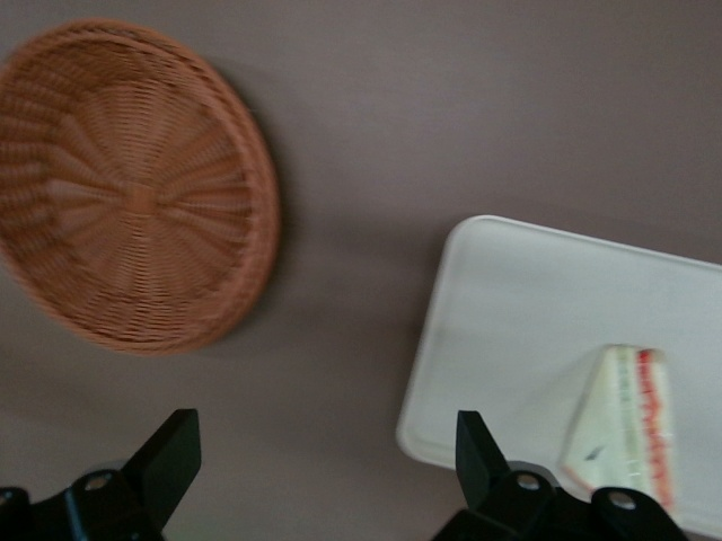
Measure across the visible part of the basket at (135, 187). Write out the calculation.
True size ≈ 28.5 cm
Opposite edges: (140, 27), (140, 353)
Size in the image = 353 - 27 = 326 px
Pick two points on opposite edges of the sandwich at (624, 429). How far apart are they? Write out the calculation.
True size ≈ 8.8 cm
Opposite edges: (570, 429), (671, 429)
Size in the image = 671 - 570 = 101 px
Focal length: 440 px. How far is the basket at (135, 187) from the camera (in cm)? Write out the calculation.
Distance = focal length · true size / size in the image = 440 · 28.5 / 326 = 38.5 cm
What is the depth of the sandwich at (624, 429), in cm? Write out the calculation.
Distance = focal length · true size / size in the image = 440 · 8.8 / 101 = 38.3 cm
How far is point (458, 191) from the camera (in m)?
0.390
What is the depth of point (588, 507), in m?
0.100
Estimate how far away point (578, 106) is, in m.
0.359
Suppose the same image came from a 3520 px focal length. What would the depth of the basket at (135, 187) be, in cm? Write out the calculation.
Distance = focal length · true size / size in the image = 3520 · 28.5 / 326 = 307.7 cm
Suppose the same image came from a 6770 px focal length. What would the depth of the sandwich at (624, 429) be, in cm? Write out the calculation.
Distance = focal length · true size / size in the image = 6770 · 8.8 / 101 = 589.9 cm
